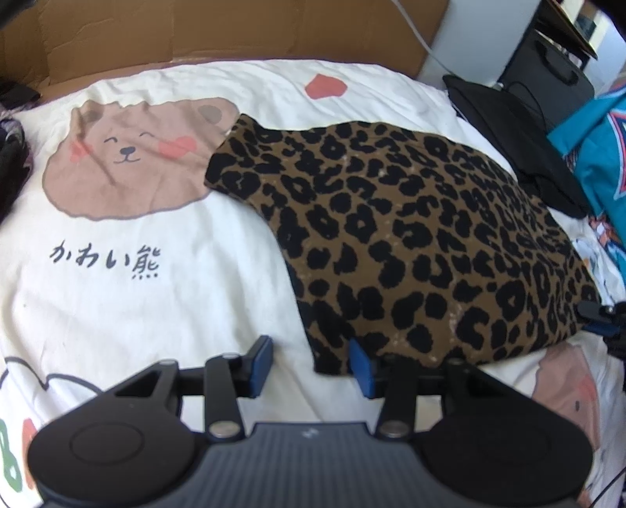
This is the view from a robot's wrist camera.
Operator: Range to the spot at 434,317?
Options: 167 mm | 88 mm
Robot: 167 mm
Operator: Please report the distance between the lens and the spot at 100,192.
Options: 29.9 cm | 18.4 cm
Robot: 18.4 cm
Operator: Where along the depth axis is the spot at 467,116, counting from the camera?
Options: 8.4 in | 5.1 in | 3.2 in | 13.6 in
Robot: 13.6 in
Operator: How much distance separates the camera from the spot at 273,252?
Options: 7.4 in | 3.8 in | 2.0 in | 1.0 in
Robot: 7.4 in
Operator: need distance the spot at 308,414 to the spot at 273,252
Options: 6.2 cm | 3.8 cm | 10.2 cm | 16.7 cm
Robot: 10.2 cm
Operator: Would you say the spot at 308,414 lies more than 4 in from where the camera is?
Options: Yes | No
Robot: Yes
